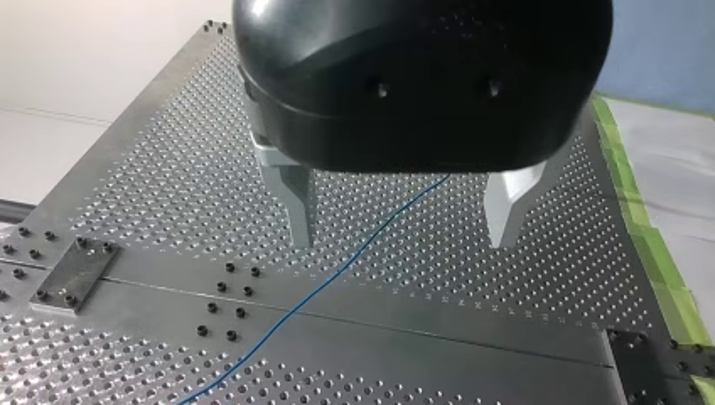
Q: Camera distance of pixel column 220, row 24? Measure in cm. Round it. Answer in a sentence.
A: Pixel column 220, row 24 appears at a camera distance of 110cm.
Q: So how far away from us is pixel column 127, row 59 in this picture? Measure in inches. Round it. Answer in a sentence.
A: The z-distance from the camera to pixel column 127, row 59 is 68in.
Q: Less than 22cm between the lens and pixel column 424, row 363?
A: no
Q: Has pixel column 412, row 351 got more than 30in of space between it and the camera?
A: no
